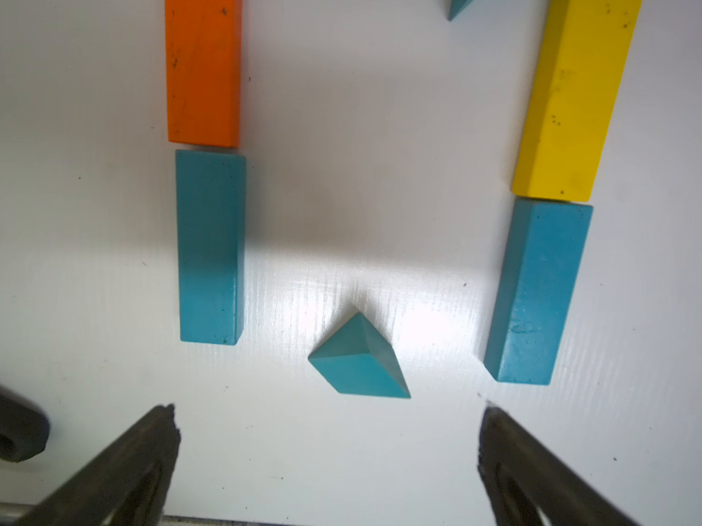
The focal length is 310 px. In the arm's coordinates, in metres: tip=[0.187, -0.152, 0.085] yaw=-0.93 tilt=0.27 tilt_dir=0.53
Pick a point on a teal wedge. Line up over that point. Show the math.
Teal wedge: at (357, 360)
Going straight down, the gripper lands at: (323, 315)
Gap right in the picture ≈ 0.015 m
Gap up in the picture ≈ -0.007 m
Picture right, in the arm's axes = (cos(yaw), sin(yaw)) = (cos(-0.93), sin(-0.93)) = (0.598, -0.802)
Picture up, in the arm's axes = (-sin(yaw), cos(yaw)) = (0.802, 0.598)
Move = gap right × picture right + gap up × picture up = 0.015 × (0.598, -0.802) + (-0.007) × (0.802, 0.598) = (0.003, -0.016) m
Target = tip + move = (0.187, -0.152) + (0.003, -0.016) = (0.190, -0.168) m
Distance to move = √(0.003² + (-0.016)²) = 0.016 m
Lined up to begin with (within 0.02 m)? 0.016 < 0.02, so yes
